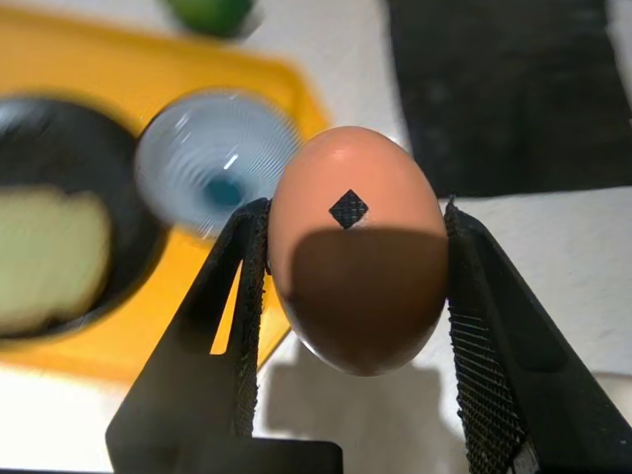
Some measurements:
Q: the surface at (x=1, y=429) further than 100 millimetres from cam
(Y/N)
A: Y
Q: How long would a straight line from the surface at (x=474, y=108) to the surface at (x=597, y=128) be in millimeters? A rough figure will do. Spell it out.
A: one hundred twenty-four millimetres
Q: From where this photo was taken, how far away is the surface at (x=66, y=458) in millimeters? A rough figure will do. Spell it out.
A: three hundred millimetres
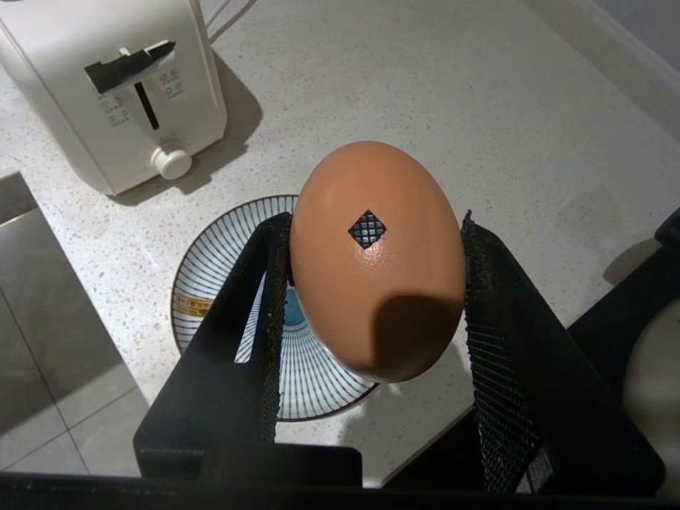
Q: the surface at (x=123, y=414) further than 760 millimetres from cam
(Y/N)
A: Y
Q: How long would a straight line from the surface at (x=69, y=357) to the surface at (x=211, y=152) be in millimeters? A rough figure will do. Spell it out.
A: nine hundred seventy-nine millimetres
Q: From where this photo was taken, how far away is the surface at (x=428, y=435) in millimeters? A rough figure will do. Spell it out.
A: three hundred thirty-eight millimetres
